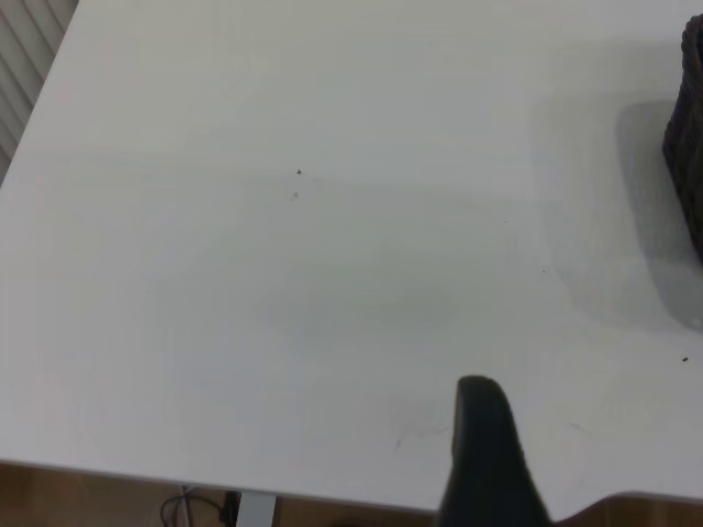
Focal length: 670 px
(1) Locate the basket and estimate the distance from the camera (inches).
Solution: (687, 165), 18.6 in
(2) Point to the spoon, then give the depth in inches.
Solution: No spoon in view, so I can't say.
